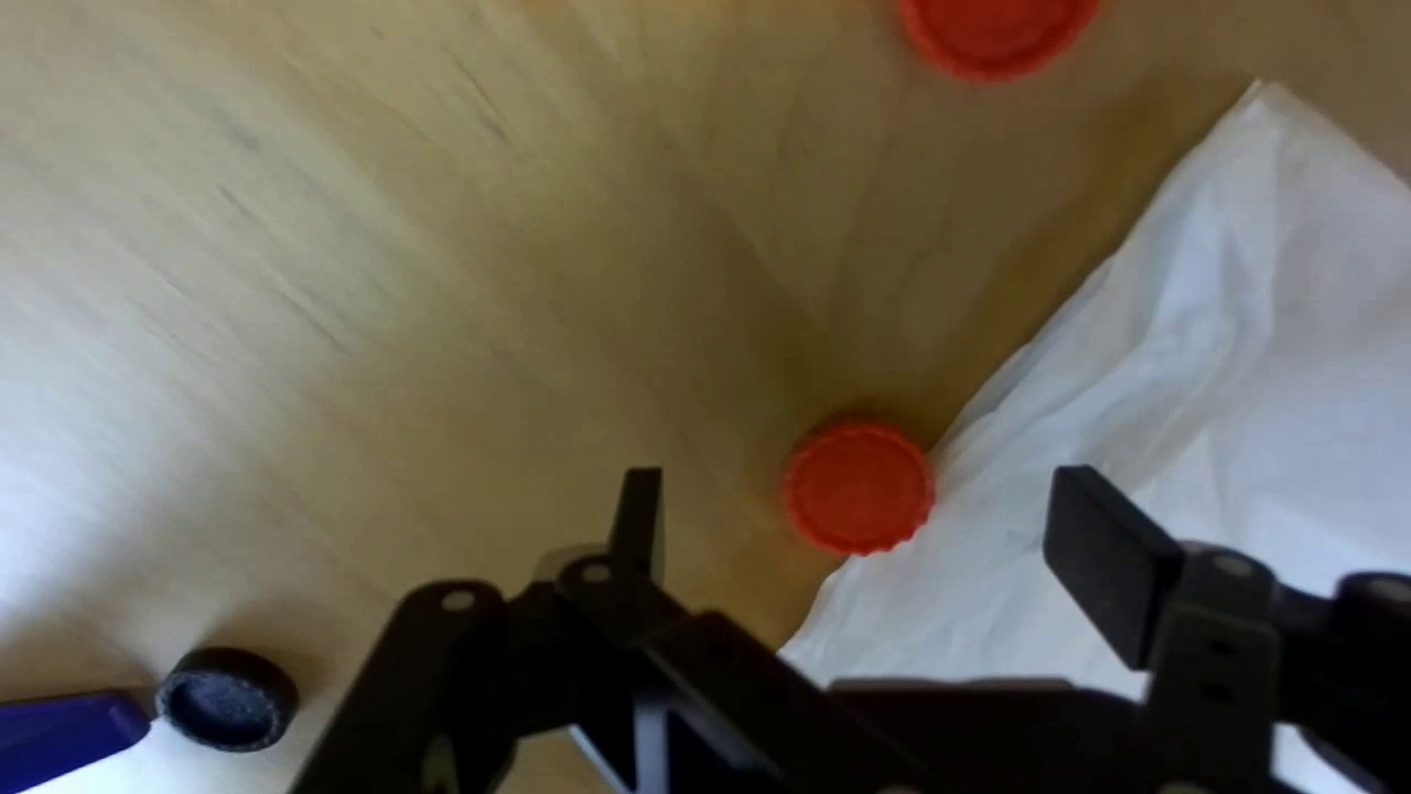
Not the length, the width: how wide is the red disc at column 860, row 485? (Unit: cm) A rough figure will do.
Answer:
3
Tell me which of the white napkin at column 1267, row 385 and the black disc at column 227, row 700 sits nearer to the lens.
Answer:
white napkin
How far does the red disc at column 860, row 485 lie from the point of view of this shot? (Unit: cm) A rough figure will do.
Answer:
17
